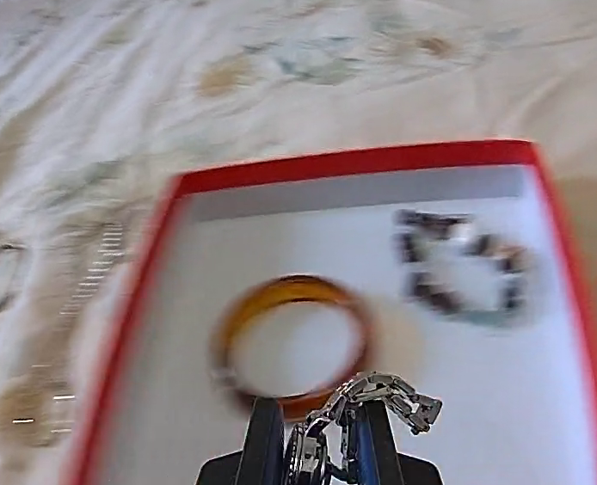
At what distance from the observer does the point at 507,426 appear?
0.196m

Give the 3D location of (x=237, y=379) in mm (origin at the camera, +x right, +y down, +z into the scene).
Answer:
(-28, 62, 236)

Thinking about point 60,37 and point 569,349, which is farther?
point 60,37

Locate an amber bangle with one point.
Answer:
(296, 339)

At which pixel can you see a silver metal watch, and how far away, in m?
(330, 467), 0.110 m

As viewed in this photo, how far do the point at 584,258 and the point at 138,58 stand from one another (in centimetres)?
56.9

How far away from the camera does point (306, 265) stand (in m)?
0.283

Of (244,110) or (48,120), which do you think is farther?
(48,120)

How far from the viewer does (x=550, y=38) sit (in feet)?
1.340

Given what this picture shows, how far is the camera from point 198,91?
489mm

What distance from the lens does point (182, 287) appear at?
0.295 meters

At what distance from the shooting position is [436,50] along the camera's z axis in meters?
0.434

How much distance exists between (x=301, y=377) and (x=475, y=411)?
0.260ft

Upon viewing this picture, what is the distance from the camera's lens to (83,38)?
795 millimetres

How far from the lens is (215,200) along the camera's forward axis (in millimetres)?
314

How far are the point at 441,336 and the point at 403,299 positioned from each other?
28mm

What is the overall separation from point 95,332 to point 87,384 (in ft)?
0.118

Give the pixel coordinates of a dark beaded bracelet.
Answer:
(465, 264)

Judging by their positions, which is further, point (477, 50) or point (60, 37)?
point (60, 37)

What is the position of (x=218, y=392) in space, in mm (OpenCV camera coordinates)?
(-38, 70, 242)
